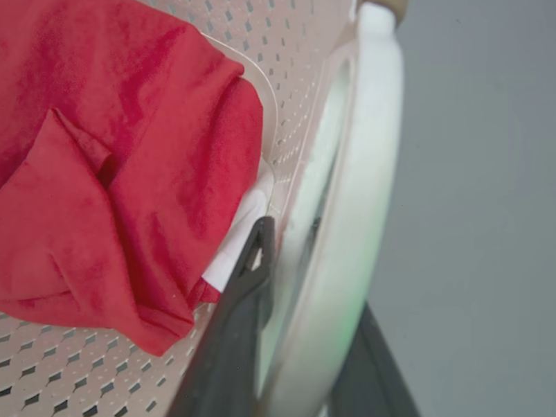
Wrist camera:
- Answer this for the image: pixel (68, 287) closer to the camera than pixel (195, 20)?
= Yes
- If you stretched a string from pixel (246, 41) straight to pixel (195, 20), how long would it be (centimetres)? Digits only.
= 3.7
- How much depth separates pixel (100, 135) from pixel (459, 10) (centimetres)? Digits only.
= 28.0
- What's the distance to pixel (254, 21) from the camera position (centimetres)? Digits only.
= 20.3
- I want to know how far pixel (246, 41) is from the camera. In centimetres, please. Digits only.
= 21.7
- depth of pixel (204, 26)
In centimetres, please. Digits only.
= 22.3
